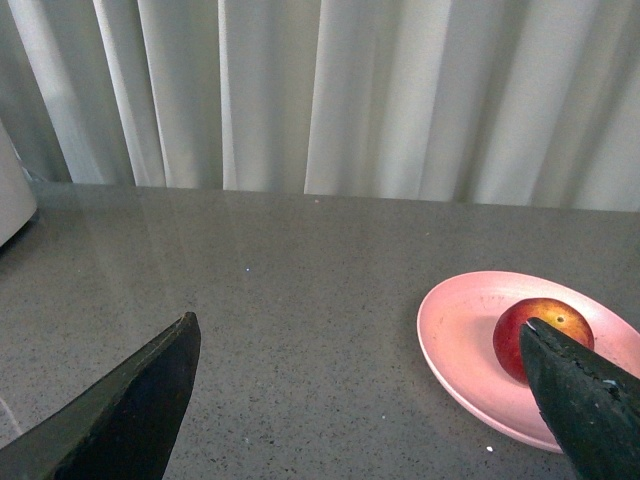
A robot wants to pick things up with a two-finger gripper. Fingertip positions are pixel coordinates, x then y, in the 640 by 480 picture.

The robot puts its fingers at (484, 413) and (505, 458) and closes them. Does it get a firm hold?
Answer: Yes

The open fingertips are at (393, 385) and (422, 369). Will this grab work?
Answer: No

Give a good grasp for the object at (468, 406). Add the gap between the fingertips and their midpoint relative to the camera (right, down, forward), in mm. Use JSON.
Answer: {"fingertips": [[440, 417], [469, 400]], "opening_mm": 35, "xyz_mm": [118, 141, 343]}

